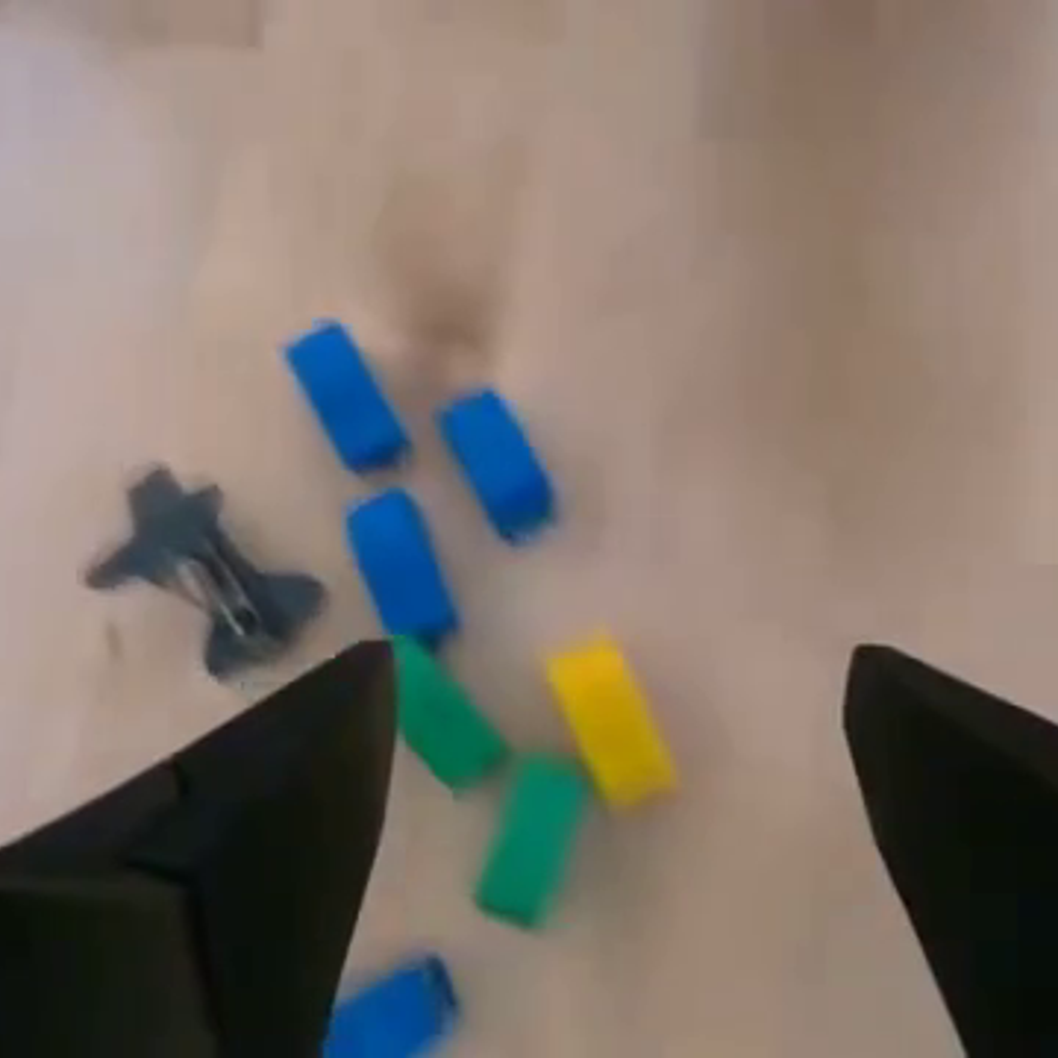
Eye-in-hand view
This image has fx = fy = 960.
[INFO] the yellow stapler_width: 18 mm
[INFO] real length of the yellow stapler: 38 mm
